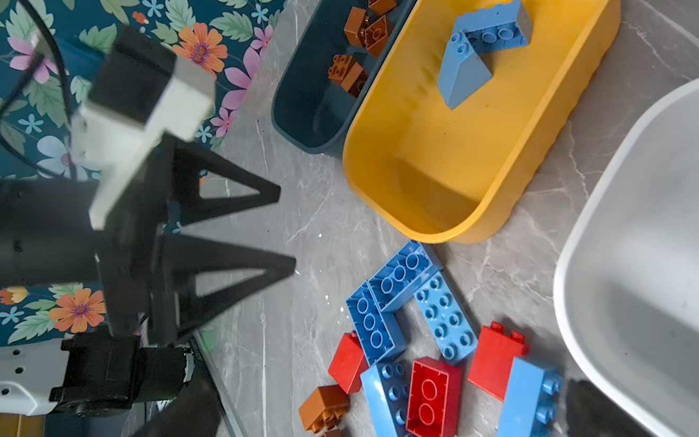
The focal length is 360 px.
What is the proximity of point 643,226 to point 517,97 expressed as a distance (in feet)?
0.449

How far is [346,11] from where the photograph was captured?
1.452ft

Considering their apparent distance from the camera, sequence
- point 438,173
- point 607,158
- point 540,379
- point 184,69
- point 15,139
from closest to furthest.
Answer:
point 184,69 → point 540,379 → point 607,158 → point 438,173 → point 15,139

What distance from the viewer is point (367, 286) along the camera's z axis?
33.1cm

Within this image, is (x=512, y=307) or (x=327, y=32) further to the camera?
(x=327, y=32)

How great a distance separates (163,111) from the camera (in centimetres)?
18.1

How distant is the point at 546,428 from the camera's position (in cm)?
22.3

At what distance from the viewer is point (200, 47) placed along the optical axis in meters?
0.702

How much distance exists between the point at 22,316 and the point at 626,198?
0.976 m

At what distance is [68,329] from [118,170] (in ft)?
2.615

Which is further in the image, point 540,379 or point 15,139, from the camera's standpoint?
point 15,139

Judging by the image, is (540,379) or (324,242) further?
(324,242)

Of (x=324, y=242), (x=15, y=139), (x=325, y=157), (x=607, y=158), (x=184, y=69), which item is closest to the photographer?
(x=184, y=69)

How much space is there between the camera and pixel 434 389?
27.1 cm

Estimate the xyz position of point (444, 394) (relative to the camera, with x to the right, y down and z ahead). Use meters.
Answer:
(0.071, 0.120, 0.263)

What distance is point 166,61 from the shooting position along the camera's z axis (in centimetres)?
18.0

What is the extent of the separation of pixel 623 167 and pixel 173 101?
23.3cm

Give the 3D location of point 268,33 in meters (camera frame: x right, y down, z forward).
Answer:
(-0.168, -0.368, 0.755)

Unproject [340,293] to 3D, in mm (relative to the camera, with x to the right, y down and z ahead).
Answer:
(-7, 74, 386)

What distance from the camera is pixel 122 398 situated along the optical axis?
46.8 centimetres

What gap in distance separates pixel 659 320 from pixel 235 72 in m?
0.774

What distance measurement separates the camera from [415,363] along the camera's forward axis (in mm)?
276

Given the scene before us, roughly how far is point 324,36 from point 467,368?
0.386 m
